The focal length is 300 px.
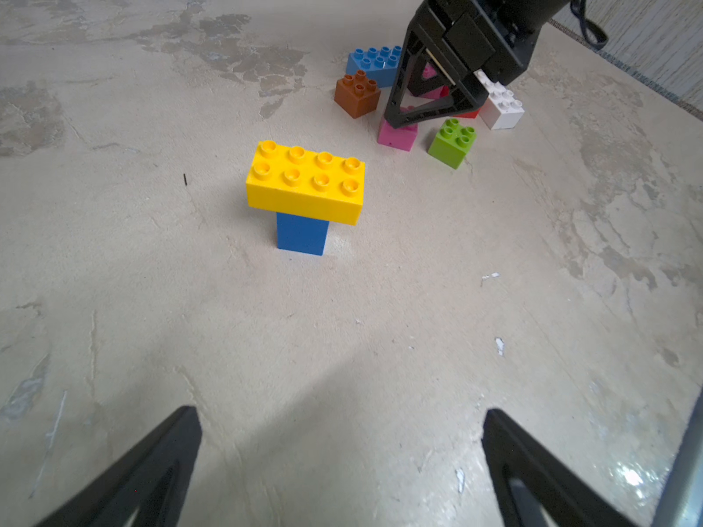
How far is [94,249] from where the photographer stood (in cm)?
17.6

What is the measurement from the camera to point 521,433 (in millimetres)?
82

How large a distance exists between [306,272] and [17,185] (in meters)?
0.195

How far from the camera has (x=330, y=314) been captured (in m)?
0.183

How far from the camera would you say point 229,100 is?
25.6 centimetres

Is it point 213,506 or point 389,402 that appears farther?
point 389,402

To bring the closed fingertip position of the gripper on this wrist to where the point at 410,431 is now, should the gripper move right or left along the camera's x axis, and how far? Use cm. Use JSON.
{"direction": "right", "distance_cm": 3.4}

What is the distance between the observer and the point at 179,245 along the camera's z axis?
0.186 meters

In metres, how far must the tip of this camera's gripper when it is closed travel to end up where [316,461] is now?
0.069

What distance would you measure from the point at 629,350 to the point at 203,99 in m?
0.378

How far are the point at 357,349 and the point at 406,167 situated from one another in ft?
0.513

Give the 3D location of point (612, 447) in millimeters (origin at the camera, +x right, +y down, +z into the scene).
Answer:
(152, 100, 179)

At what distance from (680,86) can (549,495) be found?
0.664 meters

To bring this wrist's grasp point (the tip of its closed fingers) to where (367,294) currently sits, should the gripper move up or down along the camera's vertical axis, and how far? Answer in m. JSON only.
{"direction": "up", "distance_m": 0.029}

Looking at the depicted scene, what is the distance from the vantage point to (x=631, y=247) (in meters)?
0.264

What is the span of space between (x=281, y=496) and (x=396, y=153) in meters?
0.242

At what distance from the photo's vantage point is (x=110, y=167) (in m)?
0.204

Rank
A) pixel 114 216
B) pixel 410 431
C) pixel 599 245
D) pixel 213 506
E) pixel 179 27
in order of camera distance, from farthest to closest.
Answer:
pixel 179 27 > pixel 599 245 > pixel 114 216 > pixel 410 431 > pixel 213 506

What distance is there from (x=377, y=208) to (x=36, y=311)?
213mm

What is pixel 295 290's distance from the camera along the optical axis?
186mm

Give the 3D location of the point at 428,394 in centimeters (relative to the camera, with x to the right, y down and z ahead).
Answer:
(4.4, 7.0, 17.2)

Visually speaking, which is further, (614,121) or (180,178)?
(614,121)

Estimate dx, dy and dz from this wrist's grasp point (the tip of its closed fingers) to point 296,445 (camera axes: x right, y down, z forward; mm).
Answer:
(-25, 37, 53)

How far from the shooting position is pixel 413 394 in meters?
0.171

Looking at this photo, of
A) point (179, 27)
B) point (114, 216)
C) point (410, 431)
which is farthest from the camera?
point (179, 27)

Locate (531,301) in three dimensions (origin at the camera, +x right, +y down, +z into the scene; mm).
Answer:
(129, 25, 217)

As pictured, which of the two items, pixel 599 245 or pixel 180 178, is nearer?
pixel 180 178
